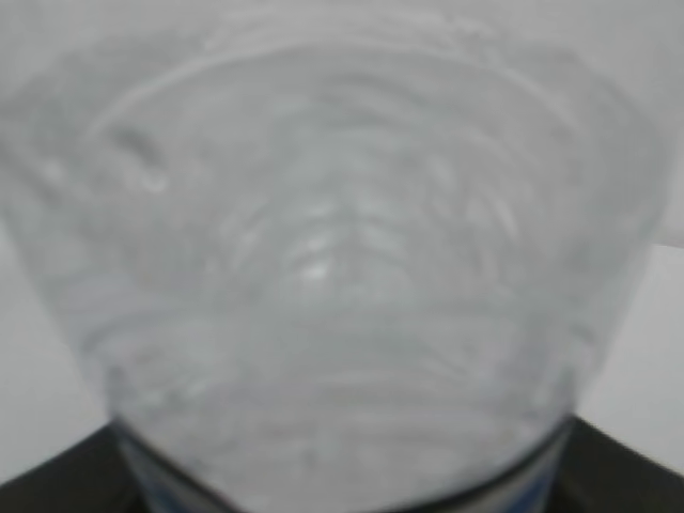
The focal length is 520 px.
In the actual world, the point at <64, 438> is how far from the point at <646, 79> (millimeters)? 387
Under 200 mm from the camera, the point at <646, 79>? no
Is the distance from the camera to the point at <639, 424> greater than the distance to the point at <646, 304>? no
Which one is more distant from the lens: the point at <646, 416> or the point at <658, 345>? point at <658, 345>
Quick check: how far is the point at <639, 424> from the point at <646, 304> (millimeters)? 99
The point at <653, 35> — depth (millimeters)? 318
